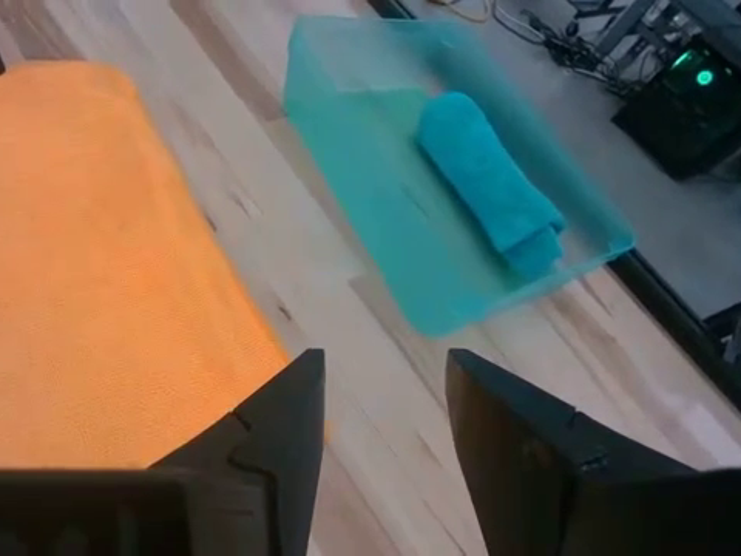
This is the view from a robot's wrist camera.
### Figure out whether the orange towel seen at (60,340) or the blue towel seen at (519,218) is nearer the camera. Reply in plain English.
Between the blue towel seen at (519,218) and the orange towel seen at (60,340), the lens is nearest to the orange towel.

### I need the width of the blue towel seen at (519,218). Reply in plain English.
A gripper closing on the blue towel seen at (519,218) needs an opening of about 4.9 cm.

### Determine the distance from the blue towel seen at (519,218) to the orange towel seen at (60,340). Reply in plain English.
A string stretched from the blue towel seen at (519,218) to the orange towel seen at (60,340) would measure 31.4 cm.

